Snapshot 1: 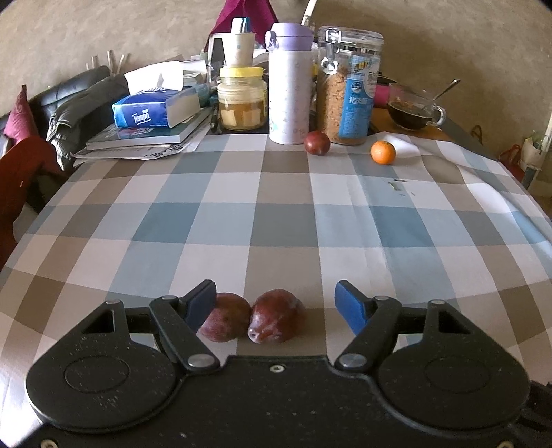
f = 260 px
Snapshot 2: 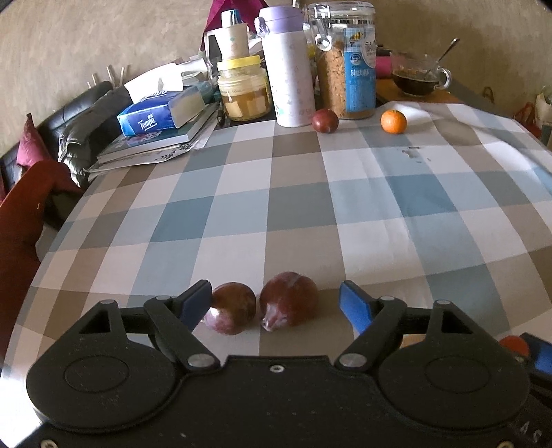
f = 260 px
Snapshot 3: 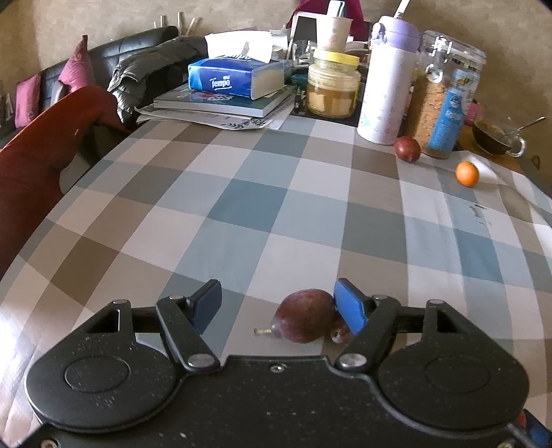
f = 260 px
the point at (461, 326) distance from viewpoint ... 7 centimetres
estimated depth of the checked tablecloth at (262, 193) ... 27 centimetres
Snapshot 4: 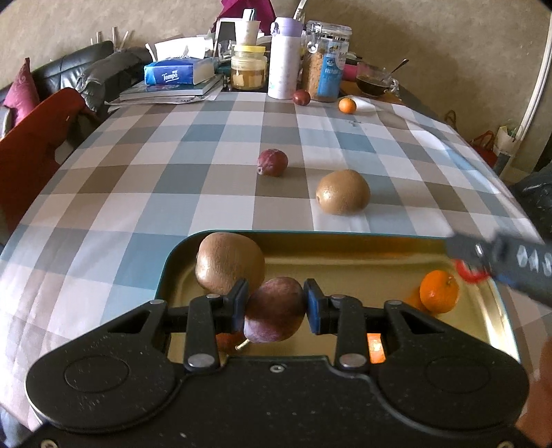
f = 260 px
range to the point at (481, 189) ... 37 centimetres
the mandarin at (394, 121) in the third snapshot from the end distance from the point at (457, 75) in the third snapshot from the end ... 155 centimetres
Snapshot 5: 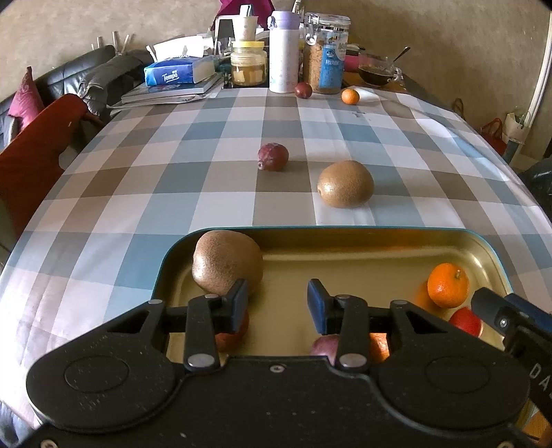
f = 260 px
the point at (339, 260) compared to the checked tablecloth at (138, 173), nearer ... the point at (339, 260)
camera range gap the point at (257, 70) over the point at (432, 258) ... 30 centimetres
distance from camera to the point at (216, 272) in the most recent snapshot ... 17 centimetres
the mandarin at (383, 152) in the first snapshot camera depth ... 34 centimetres
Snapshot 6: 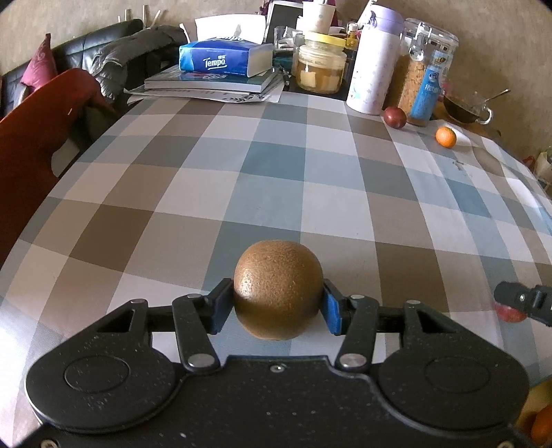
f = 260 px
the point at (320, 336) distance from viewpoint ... 15 centimetres
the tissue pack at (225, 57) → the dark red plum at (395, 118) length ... 31 centimetres
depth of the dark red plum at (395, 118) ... 35 centimetres
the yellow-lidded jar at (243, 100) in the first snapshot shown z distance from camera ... 39 centimetres
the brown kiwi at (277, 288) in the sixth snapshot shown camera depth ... 12 centimetres
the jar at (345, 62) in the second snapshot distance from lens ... 30 centimetres
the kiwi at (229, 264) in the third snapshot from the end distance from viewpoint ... 18 centimetres
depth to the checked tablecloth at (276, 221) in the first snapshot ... 26 centimetres
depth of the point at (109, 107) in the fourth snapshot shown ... 51 centimetres
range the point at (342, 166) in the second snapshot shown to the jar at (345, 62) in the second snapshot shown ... 16 centimetres
